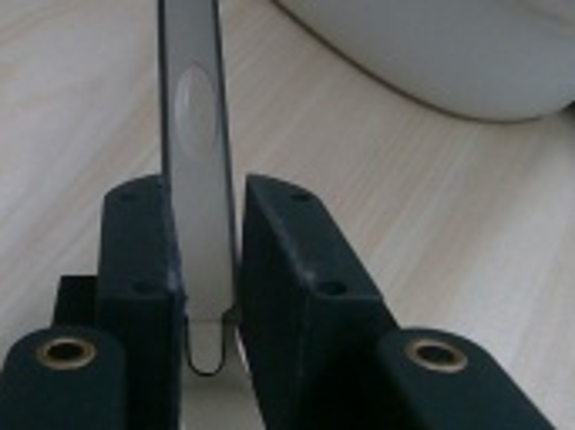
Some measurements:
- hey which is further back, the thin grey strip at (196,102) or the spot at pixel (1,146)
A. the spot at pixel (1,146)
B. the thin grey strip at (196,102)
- A. the spot at pixel (1,146)
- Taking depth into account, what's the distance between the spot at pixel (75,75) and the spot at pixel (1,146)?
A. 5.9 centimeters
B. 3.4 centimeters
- B. 3.4 centimeters
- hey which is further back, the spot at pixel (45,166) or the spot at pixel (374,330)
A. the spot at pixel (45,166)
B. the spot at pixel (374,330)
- A. the spot at pixel (45,166)
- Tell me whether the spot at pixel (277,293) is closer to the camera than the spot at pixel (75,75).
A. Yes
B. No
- A. Yes
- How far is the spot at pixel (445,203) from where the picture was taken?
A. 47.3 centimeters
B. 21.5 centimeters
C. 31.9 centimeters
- B. 21.5 centimeters
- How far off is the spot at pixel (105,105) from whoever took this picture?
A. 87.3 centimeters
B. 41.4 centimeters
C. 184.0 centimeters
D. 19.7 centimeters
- D. 19.7 centimeters
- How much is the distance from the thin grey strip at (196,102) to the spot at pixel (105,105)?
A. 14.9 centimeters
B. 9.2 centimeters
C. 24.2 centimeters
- B. 9.2 centimeters
